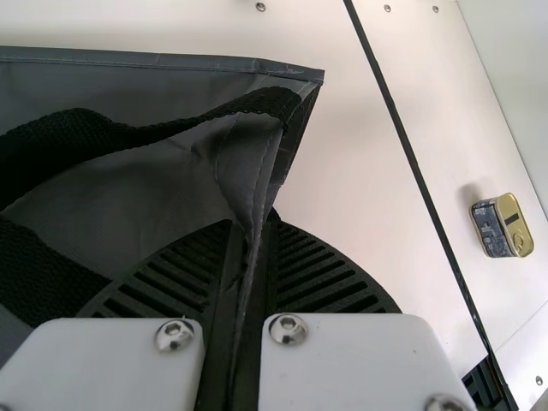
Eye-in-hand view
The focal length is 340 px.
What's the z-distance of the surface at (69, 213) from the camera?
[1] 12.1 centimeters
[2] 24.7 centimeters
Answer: [2]
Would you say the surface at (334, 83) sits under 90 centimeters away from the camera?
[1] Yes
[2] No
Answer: [1]
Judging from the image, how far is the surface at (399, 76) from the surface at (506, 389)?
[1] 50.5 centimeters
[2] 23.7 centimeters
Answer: [1]
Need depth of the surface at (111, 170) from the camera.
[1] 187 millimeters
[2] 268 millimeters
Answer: [2]
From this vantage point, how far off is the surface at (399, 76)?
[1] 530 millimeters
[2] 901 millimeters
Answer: [1]
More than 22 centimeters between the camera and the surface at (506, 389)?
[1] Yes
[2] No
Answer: [1]
